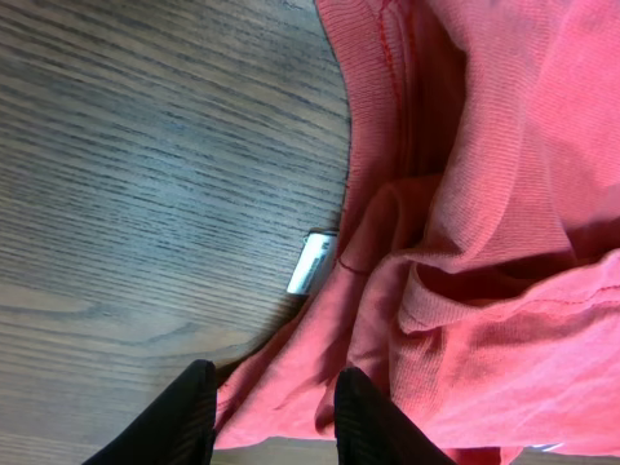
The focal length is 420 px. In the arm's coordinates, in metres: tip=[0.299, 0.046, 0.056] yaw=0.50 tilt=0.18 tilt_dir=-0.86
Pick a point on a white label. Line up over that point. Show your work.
White label: at (313, 266)
Where the gripper would land: (270, 218)
Error right in the picture ≈ 0.017 m
Error up in the picture ≈ -0.024 m
Picture right, in the arm's axes = (cos(yaw), sin(yaw)) = (cos(0.50), sin(0.50)) = (0.878, 0.479)
Picture up, in the arm's axes = (-sin(yaw), cos(yaw)) = (-0.479, 0.878)
Move = error right × picture right + error up × picture up = 0.017 × (0.878, 0.479) + (-0.024) × (-0.479, 0.878) = (0.026, -0.013) m
New position = tip + move = (0.299, 0.046) + (0.026, -0.013) = (0.325, 0.033) m
Distance to move = √(0.026² + (-0.013)²) = 0.029 m
Lined up to begin with (within 0.02 m)? 0.029 ≥ 0.02, so no
